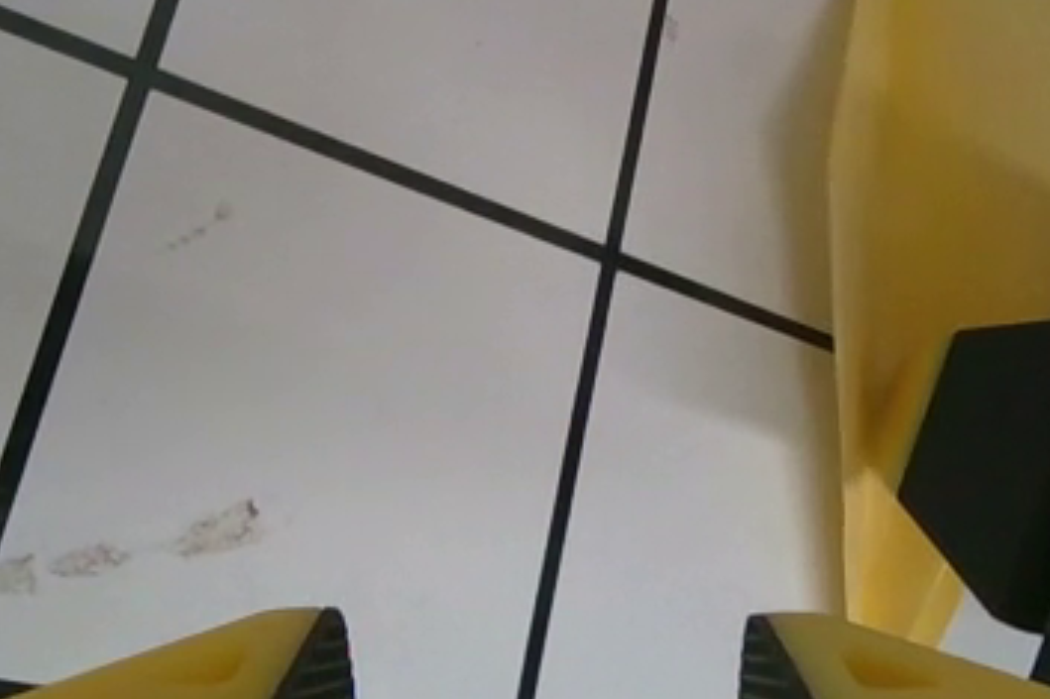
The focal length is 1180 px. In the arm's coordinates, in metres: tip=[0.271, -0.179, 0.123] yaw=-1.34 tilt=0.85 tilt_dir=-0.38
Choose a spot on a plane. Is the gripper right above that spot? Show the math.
Plane: at (980, 171)
Going straight down, the gripper lands at: (153, 572)
Offset right in the image ≈ 0.205 m
Offset up in the image ≈ 0.094 m
Image right, in the arm's axes = (cos(yaw), sin(yaw)) = (cos(-1.34), sin(-1.34)) = (0.229, -0.973)
Image up, in the arm's axes = (-sin(yaw), cos(yaw)) = (0.973, 0.229)
Move = offset right · image right + offset up · image up = 0.205 · (0.229, -0.973) + 0.094 · (0.973, 0.229) = (0.138, -0.178) m
Target = tip + move = (0.271, -0.179) + (0.138, -0.178) = (0.409, -0.357) m
Distance to move = √(0.138² + (-0.178)²) = 0.225 m
Lined up (within 0.02 m)? 0.225 ≥ 0.02, so no
